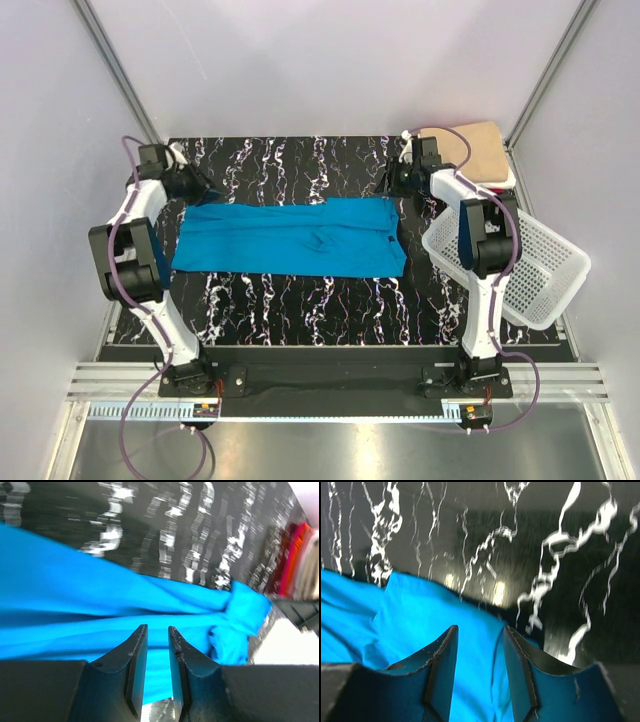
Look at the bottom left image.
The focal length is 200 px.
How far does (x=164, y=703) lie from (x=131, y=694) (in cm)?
33.7

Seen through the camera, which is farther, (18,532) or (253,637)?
(253,637)

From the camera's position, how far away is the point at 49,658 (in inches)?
8.03

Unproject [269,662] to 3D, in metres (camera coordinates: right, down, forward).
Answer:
(0.336, 0.180, 0.596)

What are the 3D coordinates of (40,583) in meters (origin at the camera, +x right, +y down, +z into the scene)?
(-0.108, -0.018, 0.174)

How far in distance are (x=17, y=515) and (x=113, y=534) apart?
0.290 feet

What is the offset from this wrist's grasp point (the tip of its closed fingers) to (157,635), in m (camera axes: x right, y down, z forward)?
(-0.002, 0.030, 0.155)

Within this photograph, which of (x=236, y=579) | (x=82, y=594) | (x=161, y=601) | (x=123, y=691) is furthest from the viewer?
(x=236, y=579)

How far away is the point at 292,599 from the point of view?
1.958 feet

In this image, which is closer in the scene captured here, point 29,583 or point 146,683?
point 29,583

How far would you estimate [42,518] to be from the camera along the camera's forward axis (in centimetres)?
17.1

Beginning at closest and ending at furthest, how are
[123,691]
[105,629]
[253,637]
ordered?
[123,691] → [105,629] → [253,637]

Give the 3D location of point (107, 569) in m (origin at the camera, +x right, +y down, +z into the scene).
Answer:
(-0.057, -0.037, 0.212)

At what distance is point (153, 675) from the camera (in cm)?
32.6

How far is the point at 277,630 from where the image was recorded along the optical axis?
66.7cm

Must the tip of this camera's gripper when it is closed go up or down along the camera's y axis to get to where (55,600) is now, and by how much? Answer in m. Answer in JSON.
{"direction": "up", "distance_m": 0.023}

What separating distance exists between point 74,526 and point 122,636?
0.14 meters

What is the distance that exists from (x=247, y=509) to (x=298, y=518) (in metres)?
0.31

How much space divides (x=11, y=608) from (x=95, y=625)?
0.08m

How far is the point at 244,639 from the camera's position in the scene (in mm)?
537

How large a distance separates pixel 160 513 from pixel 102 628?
16.1 cm

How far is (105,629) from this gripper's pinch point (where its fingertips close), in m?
0.10

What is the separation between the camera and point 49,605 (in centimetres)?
18.0

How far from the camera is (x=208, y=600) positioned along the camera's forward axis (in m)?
0.36

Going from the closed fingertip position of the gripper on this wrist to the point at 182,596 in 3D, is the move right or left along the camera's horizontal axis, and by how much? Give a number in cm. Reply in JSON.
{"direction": "right", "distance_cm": 3.7}

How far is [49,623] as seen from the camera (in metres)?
0.19

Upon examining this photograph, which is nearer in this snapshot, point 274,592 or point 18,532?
point 18,532
